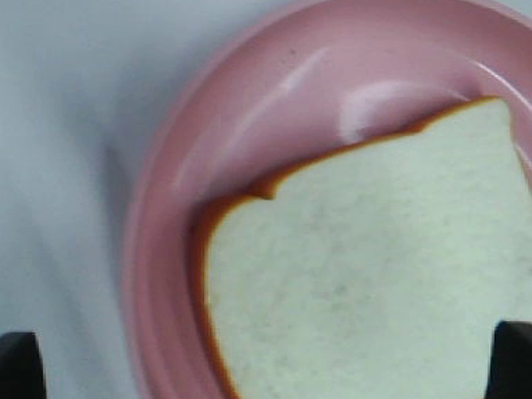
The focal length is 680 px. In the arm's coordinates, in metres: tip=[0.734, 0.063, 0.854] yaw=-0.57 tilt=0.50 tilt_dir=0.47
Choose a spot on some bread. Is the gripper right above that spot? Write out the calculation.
Bread: at (356, 281)
Where the gripper would land: (165, 309)
Error right in the image ≈ 0.061 m
Error up in the image ≈ 0.010 m
Image right, in the arm's axes = (cos(yaw), sin(yaw)) = (cos(-0.57), sin(-0.57)) = (0.842, -0.540)
Image up, in the arm's axes = (-sin(yaw), cos(yaw)) = (0.540, 0.842)
Move = error right × image right + error up × image up = 0.061 × (0.842, -0.540) + 0.010 × (0.540, 0.842) = (0.057, -0.025) m
Goal = tip + move = (0.734, 0.063) + (0.057, -0.025) = (0.791, 0.038) m
Distance to move = √(0.057² + (-0.025)²) = 0.062 m
Lined up (within 0.02 m)? 0.062 ≥ 0.02, so no
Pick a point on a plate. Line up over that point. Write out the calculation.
Plate: at (353, 61)
Where the gripper would land: (165, 309)
Error right in the image ≈ 0.069 m
Error up in the image ≈ 0.089 m
Image right, in the arm's axes = (cos(yaw), sin(yaw)) = (cos(-0.57), sin(-0.57)) = (0.842, -0.540)
Image up, in the arm's axes = (-sin(yaw), cos(yaw)) = (0.540, 0.842)
Move = error right × image right + error up × image up = 0.069 × (0.842, -0.540) + 0.089 × (0.540, 0.842) = (0.106, 0.038) m
Goal = tip + move = (0.734, 0.063) + (0.106, 0.038) = (0.840, 0.101) m
Distance to move = √(0.106² + 0.038²) = 0.113 m
Lined up to begin with (within 0.02 m)? 0.113 ≥ 0.02, so no
